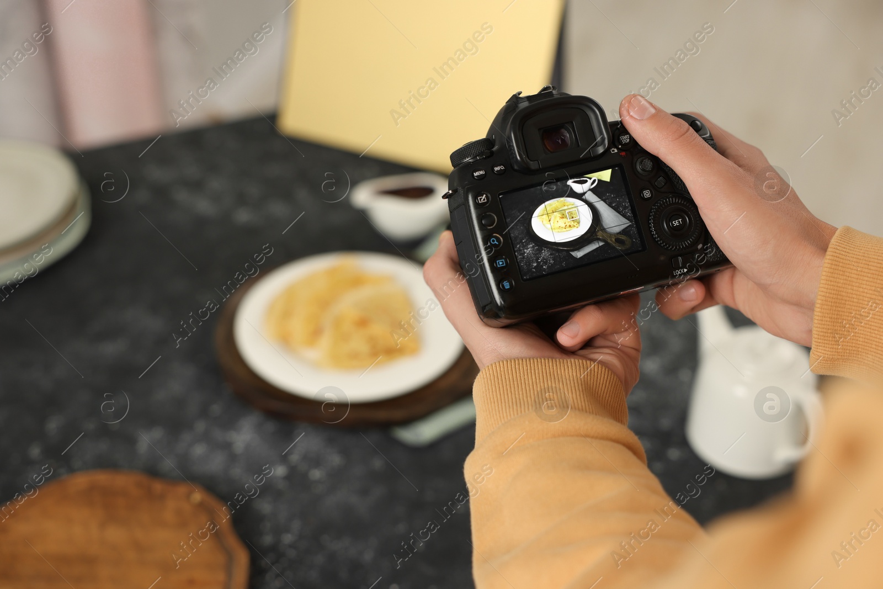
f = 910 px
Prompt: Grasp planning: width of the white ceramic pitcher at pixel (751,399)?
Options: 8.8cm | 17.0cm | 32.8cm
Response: 17.0cm

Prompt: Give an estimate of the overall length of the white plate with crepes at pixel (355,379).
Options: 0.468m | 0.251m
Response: 0.251m

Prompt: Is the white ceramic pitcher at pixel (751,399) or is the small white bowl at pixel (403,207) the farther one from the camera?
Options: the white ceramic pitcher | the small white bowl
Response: the small white bowl

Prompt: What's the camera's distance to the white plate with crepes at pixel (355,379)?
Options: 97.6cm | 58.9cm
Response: 97.6cm

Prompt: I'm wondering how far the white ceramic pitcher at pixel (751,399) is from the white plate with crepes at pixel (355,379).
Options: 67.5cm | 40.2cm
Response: 40.2cm

